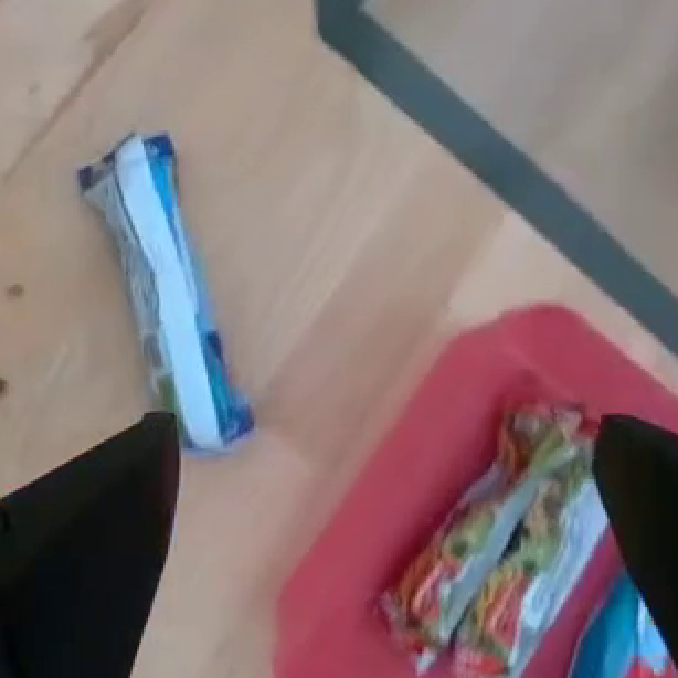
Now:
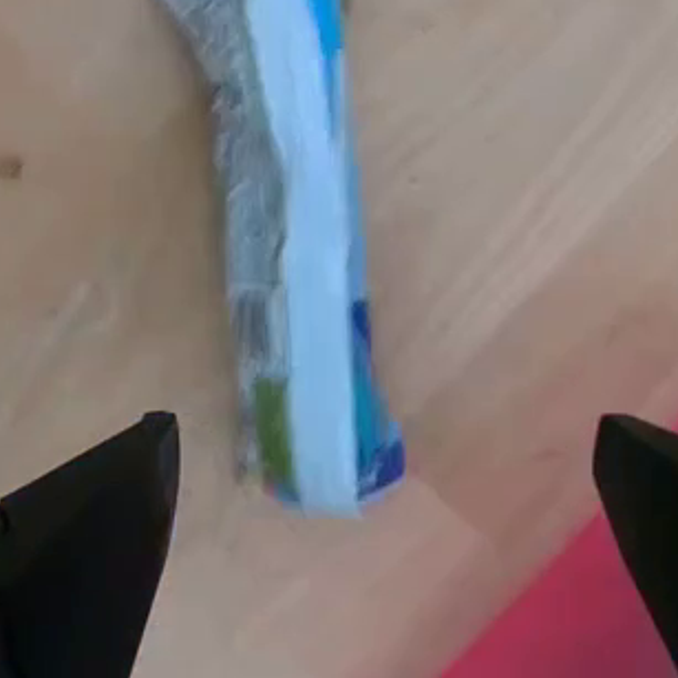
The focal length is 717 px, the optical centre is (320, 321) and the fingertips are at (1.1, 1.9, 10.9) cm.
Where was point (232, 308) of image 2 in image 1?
[142, 345]
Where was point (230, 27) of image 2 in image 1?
[118, 204]
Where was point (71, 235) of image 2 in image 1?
[52, 320]
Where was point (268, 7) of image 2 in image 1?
[134, 193]
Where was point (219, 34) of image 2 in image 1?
[113, 208]
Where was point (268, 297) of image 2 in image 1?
[157, 335]
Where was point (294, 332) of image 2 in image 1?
[171, 349]
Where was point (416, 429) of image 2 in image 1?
[261, 400]
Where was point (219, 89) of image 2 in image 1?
[118, 234]
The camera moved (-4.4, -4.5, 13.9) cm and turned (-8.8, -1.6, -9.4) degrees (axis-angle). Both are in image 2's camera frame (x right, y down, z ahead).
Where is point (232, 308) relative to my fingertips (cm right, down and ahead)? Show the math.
Match in image 1: (142, 345)
Lens distortion: small
With the camera's turn undone = (142, 345) rotated by (8.8, 1.6, 9.4) degrees = (169, 207)
Disparity in y = 207 - 308 = -101 px
Pixels from centre = 207 - 321 = -114 px
Depth = (focal length × move down - pixels from centre × move ahead) / disparity = (717 × (-4.5) - (-114) × 13.9) / (-101) = (-3226.5 - (-1584.6)) / (-101) = -1641.9 / (-101) = 16.3 cm
Right of the camera = (x - centre x) × depth / focal length = (232 - 320) × 16.3 / 717 = -2.0 cm
Down from the camera = (y - centre y) × depth / focal length = (308 - 321) × 16.3 / 717 = -0.3 cm
From the fingertips = (right, down, depth) - fingertips = (-2.0, -0.3, 16.3) - (1.1, 1.9, 10.9) = (-3.1, -2.2, 5.4) cm
If I closed now, would that point be between the fingertips? no
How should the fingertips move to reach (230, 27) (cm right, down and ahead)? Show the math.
Match in image 1: (118, 204)
Lens distortion: small
With the camera's turn undone = (118, 204) rotated by (8.8, 1.6, 9.4) degrees = (163, 57)
Disparity in x = 163 - 230 = -67 px
Pixels from centre = 163 - 320 = -157 px
Depth = (focal length × move right - pixels from centre × move ahead) / disparity = (717 × (-4.4) - (-157) × 13.9) / (-67) = (-3154.8 - (-2182.3)) / (-67) = -972.5 / (-67) = 14.5 cm
Right of the camera = (x - centre x) × depth / focal length = (230 - 320) × 14.5 / 717 = -1.8 cm
Down from the camera = (y - centre y) × depth / focal length = (27 - 321) × 14.5 / 717 = -5.9 cm
From the fingertips = (right, down, depth) - fingertips = (-1.8, -5.9, 14.5) - (1.1, 1.9, 10.9) = (-2.9, -7.8, 3.6) cm
If I closed now, would that point be between the fingertips? no
